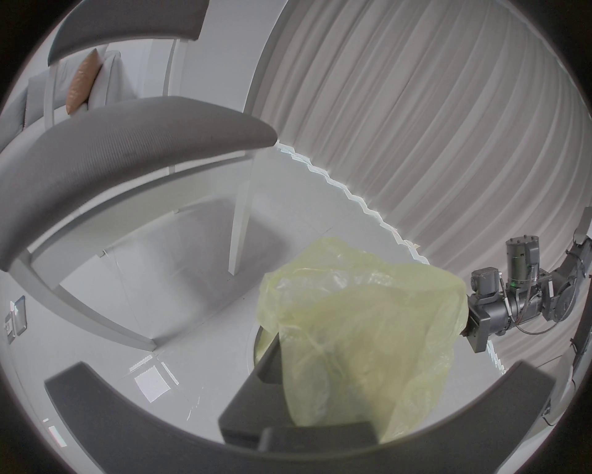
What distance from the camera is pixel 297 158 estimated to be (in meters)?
1.48

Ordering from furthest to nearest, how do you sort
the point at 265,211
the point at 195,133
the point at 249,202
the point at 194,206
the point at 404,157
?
the point at 404,157 > the point at 265,211 > the point at 194,206 > the point at 249,202 > the point at 195,133

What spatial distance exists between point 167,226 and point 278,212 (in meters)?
0.51

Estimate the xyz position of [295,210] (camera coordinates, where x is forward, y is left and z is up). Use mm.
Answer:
(873, 7, 152)

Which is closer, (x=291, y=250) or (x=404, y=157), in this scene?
(x=291, y=250)

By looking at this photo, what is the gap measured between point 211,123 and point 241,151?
0.166 feet

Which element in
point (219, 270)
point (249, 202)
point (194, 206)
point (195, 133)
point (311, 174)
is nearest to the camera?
point (195, 133)

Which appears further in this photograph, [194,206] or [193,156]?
[194,206]

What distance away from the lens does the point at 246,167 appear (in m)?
0.23

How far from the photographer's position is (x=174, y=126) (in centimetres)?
11.3

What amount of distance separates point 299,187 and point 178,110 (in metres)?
0.95

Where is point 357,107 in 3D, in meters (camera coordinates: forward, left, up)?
(1.004, -0.485, 1.036)

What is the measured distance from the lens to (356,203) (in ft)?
4.26

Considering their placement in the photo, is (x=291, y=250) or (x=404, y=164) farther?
(x=404, y=164)

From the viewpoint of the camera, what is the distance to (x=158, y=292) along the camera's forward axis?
36.3 centimetres

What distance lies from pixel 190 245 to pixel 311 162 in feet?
4.19

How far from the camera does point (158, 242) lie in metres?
0.46

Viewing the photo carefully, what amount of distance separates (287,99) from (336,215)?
126.7cm

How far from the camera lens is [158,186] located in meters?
0.13

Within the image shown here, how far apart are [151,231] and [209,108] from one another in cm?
50.7

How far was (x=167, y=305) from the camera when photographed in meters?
0.36

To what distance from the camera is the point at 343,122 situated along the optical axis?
3.616 ft

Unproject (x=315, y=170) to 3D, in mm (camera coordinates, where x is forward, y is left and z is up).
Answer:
(1418, -178, 628)
